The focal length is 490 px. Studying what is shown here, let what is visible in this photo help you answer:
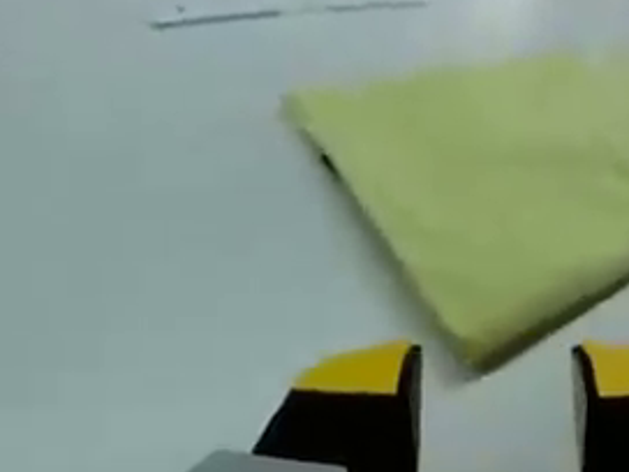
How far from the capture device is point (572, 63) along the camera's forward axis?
15.60 inches

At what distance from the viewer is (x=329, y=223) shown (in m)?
0.266

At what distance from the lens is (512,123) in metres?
0.325

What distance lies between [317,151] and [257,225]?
2.82 inches

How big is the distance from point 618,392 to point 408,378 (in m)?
0.042

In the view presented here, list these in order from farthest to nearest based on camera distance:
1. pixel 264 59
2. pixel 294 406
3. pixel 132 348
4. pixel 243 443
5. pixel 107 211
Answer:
pixel 264 59 → pixel 107 211 → pixel 132 348 → pixel 243 443 → pixel 294 406

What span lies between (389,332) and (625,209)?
0.577 ft

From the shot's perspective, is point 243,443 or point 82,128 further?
point 82,128

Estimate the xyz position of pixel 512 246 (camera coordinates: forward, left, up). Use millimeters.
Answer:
(249, -105, -7)

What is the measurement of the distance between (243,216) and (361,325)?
0.091 meters

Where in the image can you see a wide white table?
[15, 197]

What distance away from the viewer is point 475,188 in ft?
0.908

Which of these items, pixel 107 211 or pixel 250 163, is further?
pixel 250 163

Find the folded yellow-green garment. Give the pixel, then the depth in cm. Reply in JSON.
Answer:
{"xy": [535, 186], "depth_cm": 27.8}

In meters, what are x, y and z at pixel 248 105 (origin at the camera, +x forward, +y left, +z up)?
(0.342, 0.050, 0.089)

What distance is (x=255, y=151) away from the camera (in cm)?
30.7

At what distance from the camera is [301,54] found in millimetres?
398

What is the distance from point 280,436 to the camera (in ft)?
0.278

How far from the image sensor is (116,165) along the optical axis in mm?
294
